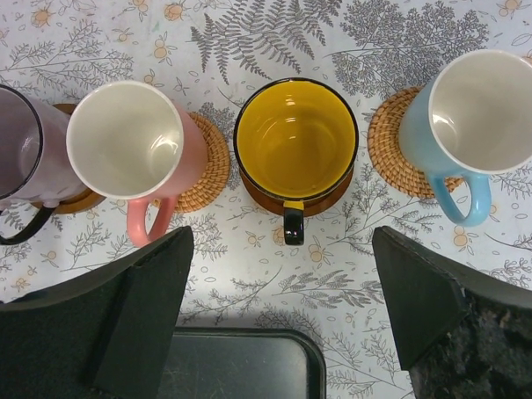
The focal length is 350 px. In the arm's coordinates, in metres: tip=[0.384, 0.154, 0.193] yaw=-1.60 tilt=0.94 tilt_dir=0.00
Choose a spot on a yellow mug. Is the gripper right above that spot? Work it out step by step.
Yellow mug: at (295, 128)
Spot straight below the gripper: (291, 227)
Gap right in the picture ≈ 0.002 m
Gap up in the picture ≈ 0.090 m
Picture right, in the arm's axes = (cos(yaw), sin(yaw)) = (cos(-1.60), sin(-1.60)) = (-0.029, -1.000)
Picture up, in the arm's axes = (-sin(yaw), cos(yaw)) = (1.000, -0.029)
Move = gap right × picture right + gap up × picture up = 0.002 × (-0.029, -1.000) + 0.090 × (1.000, -0.029) = (0.090, -0.005) m
Goal = tip + move = (0.384, 0.154) + (0.090, -0.005) = (0.474, 0.149) m
Length of the move = √(0.090² + (-0.005)²) = 0.090 m
Lined up (within 0.02 m)? 0.090 ≥ 0.02, so no
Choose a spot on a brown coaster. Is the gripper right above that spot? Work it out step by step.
Brown coaster: at (399, 174)
Spot straight below the gripper: (291, 227)
Gap right in the picture ≈ 0.101 m
Gap up in the picture ≈ 0.046 m
Picture right, in the arm's axes = (cos(yaw), sin(yaw)) = (cos(-1.60), sin(-1.60)) = (-0.029, -1.000)
Picture up, in the arm's axes = (-sin(yaw), cos(yaw)) = (1.000, -0.029)
Move = gap right × picture right + gap up × picture up = 0.101 × (-0.029, -1.000) + 0.046 × (1.000, -0.029) = (0.043, -0.102) m
Goal = tip + move = (0.384, 0.154) + (0.043, -0.102) = (0.427, 0.052) m
Length of the move = √(0.043² + (-0.102)²) = 0.111 m
Lined up (within 0.02 m)? 0.111 ≥ 0.02, so no
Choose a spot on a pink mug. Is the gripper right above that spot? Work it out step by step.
Pink mug: at (137, 148)
Spot straight below the gripper: (291, 227)
Gap right in the picture ≈ -0.140 m
Gap up in the picture ≈ 0.069 m
Picture right, in the arm's axes = (cos(yaw), sin(yaw)) = (cos(-1.60), sin(-1.60)) = (-0.029, -1.000)
Picture up, in the arm's axes = (-sin(yaw), cos(yaw)) = (1.000, -0.029)
Move = gap right × picture right + gap up × picture up = -0.140 × (-0.029, -1.000) + 0.069 × (1.000, -0.029) = (0.073, 0.138) m
Goal = tip + move = (0.384, 0.154) + (0.073, 0.138) = (0.457, 0.292) m
Length of the move = √(0.073² + 0.138²) = 0.156 m
Lined up (within 0.02 m)? 0.156 ≥ 0.02, so no
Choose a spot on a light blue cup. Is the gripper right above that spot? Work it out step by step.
Light blue cup: at (479, 121)
Spot straight below the gripper: (291, 227)
Gap right in the picture ≈ 0.157 m
Gap up in the picture ≈ 0.085 m
Picture right, in the arm's axes = (cos(yaw), sin(yaw)) = (cos(-1.60), sin(-1.60)) = (-0.029, -1.000)
Picture up, in the arm's axes = (-sin(yaw), cos(yaw)) = (1.000, -0.029)
Move = gap right × picture right + gap up × picture up = 0.157 × (-0.029, -1.000) + 0.085 × (1.000, -0.029) = (0.080, -0.159) m
Goal = tip + move = (0.384, 0.154) + (0.080, -0.159) = (0.464, -0.005) m
Length of the move = √(0.080² + (-0.159)²) = 0.178 m
Lined up (within 0.02 m)? 0.178 ≥ 0.02, so no
